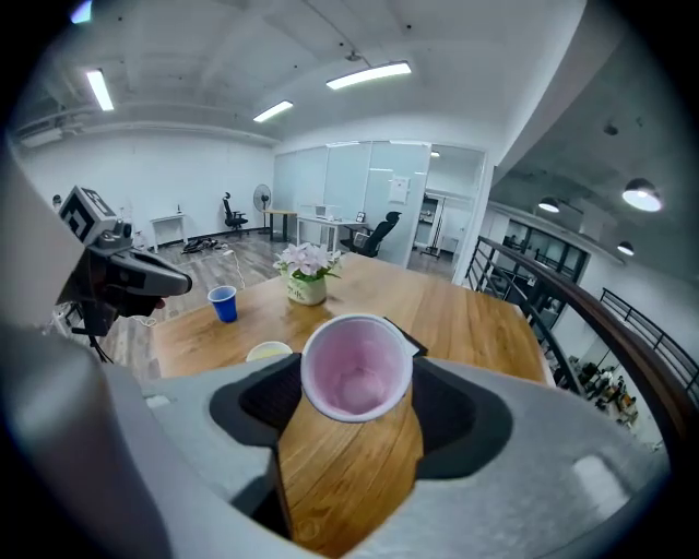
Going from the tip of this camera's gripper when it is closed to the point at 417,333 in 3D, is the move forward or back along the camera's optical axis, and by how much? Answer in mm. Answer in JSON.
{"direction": "forward", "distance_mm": 325}

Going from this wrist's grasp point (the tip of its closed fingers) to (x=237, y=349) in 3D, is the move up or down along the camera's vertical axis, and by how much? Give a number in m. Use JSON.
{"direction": "down", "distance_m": 0.114}

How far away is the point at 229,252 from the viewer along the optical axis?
2823 mm

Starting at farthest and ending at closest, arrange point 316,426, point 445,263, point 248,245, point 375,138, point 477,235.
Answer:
point 445,263
point 248,245
point 375,138
point 477,235
point 316,426

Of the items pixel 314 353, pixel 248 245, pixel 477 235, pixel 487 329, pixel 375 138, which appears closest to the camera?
pixel 314 353

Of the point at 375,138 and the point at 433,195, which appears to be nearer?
the point at 375,138

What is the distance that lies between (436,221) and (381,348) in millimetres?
5136

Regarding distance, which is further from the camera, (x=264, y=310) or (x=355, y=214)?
(x=355, y=214)

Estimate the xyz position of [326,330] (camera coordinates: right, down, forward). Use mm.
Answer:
(-18, 36, 105)

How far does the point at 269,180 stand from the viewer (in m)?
4.372

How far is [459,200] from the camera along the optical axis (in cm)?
368.1

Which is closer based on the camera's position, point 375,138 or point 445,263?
point 375,138

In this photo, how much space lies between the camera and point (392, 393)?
0.283 feet

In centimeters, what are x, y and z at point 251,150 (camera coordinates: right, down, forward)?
(-290.5, -357.2, 359.4)

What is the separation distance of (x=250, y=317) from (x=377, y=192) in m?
3.248

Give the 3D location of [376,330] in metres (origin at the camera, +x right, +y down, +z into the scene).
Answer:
(0.015, 0.037, 0.107)

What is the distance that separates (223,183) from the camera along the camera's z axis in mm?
3349

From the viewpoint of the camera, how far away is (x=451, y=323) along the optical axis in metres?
0.483

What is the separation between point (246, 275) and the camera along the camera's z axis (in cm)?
216.7

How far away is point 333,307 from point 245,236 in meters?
4.825

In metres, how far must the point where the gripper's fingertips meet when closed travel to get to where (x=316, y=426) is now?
0.216

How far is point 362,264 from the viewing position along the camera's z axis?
0.880 m

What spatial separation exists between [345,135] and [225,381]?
423.2 cm

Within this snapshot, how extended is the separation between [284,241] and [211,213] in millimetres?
2157

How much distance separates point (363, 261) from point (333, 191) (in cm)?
320.8

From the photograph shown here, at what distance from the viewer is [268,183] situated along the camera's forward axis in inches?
172.65

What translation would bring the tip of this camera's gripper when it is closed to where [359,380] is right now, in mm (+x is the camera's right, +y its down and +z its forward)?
(11, 23, 0)
